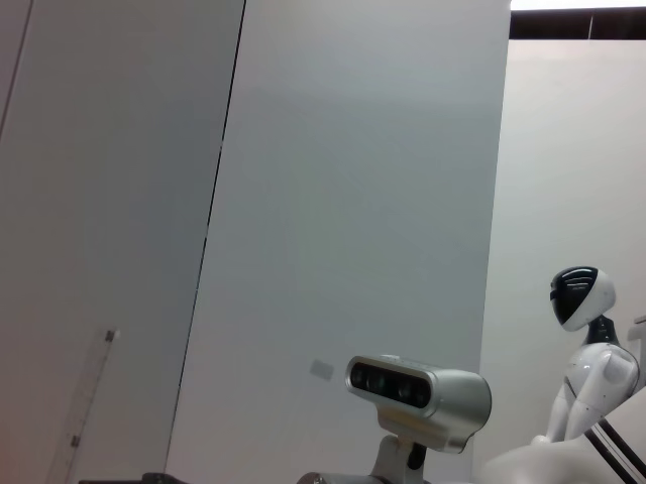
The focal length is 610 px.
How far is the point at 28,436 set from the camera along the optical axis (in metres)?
0.58

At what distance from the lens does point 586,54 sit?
2734 millimetres

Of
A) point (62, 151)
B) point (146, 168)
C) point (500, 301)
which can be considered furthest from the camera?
point (500, 301)

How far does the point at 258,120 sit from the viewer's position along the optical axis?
91.3cm

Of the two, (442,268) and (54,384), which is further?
(442,268)

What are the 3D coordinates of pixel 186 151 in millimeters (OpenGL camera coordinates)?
(-175, 126, -831)

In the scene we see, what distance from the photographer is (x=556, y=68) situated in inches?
108.31

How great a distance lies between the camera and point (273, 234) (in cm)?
87.9

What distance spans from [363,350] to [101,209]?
379 millimetres

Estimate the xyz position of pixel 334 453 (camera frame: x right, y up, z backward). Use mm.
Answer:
(24, -273, -806)

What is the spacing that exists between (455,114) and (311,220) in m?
0.25

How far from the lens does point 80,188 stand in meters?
0.62

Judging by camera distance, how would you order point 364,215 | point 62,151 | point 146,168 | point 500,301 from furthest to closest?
1. point 500,301
2. point 364,215
3. point 146,168
4. point 62,151

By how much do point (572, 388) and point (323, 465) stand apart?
1.37m

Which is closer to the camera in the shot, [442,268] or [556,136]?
[442,268]

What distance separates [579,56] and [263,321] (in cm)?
243.7

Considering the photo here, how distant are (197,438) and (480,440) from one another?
6.211ft

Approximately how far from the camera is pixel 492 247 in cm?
263.7

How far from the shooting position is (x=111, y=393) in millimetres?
710

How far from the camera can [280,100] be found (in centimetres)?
91.1

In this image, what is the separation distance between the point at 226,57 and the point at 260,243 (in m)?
0.29

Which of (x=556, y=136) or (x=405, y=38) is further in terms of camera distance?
(x=556, y=136)

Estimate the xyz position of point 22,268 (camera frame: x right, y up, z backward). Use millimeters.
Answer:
(-263, -22, -557)
